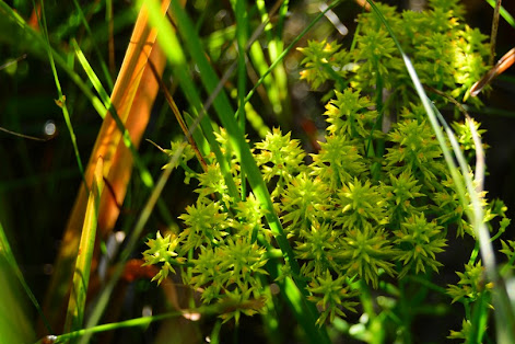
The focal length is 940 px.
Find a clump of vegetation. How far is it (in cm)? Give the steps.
Position in the image: (344, 176)
Opposite edges: (203, 301), (486, 48)
Apparent size = sqrt((486 - 203)^2 + (301 - 48)^2) = 380 px
Real size ≈ 10.2 cm
Depth = focal length * real size / apparent size = 940 * 10.2 / 380 = 25.2 cm
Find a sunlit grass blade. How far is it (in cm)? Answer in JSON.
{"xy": [80, 276], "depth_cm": 26.5}
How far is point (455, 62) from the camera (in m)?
0.279
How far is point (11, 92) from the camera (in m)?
0.342
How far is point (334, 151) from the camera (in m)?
0.251
